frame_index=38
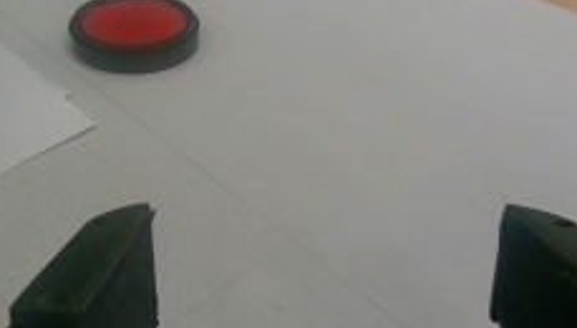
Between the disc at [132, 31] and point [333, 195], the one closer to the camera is point [333, 195].
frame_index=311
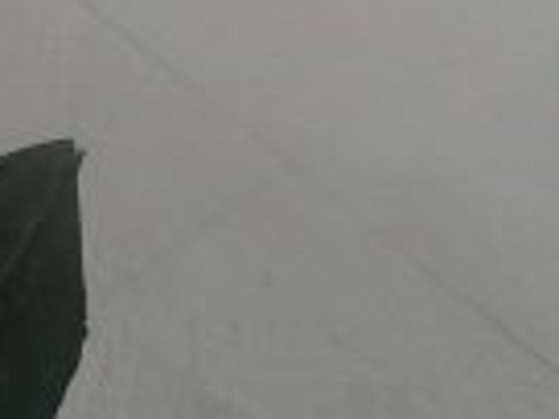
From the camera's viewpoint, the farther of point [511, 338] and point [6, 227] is point [511, 338].
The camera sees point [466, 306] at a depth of 6.9 in.
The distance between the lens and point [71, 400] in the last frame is 6.1 in.
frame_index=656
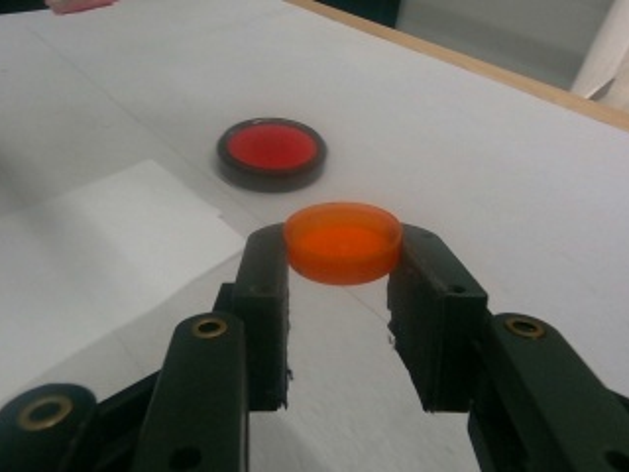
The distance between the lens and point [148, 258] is 8.1 in.
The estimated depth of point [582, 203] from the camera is 10.6 in.
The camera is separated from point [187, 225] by 8.8 in.
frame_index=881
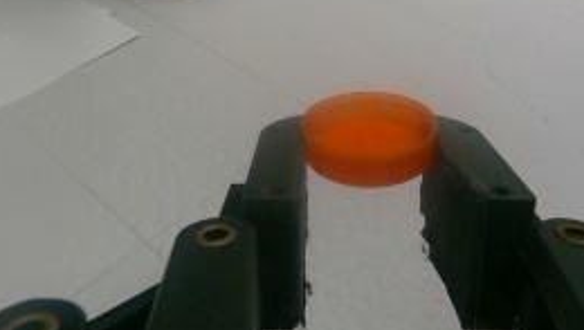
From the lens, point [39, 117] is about 8.4 in away.
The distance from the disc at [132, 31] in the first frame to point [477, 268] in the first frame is 8.2 in.
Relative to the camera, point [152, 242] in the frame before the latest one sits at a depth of 8.4 in.
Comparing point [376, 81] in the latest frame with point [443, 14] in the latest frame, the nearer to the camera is point [376, 81] in the latest frame.
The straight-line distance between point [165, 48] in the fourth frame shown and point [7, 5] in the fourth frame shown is 3.9 in.
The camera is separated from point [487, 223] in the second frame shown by 7.5 in.
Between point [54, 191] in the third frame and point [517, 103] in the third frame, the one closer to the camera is point [54, 191] in the third frame.
